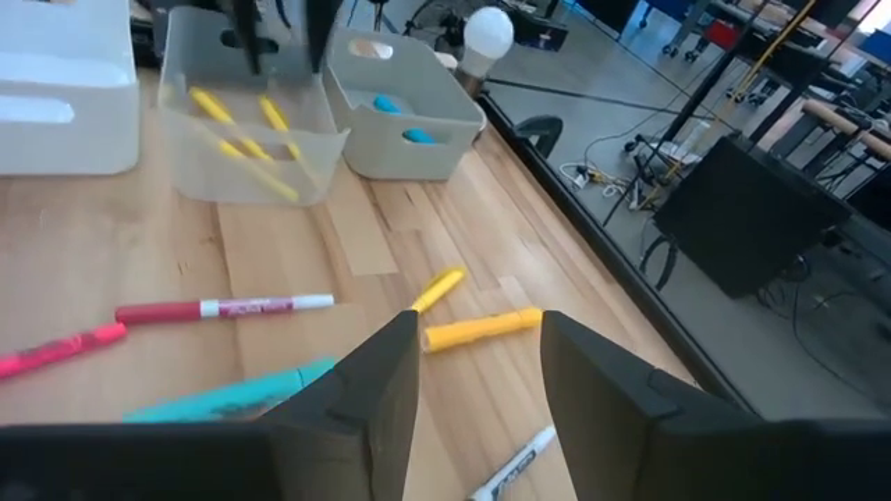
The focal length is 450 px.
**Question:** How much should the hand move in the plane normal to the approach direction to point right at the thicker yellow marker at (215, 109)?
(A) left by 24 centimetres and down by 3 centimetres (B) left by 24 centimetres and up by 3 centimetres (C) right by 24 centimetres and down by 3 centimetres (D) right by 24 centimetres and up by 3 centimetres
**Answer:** B

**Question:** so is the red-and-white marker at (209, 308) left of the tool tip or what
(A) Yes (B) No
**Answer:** A

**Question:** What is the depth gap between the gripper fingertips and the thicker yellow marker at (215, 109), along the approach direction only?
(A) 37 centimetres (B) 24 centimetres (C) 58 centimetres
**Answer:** A

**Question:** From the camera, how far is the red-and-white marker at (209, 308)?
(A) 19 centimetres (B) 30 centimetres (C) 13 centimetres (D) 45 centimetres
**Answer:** B

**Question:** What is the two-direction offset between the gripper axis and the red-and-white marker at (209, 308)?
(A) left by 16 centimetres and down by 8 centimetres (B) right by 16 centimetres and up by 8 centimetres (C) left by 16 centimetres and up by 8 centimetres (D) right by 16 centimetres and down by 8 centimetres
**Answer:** A

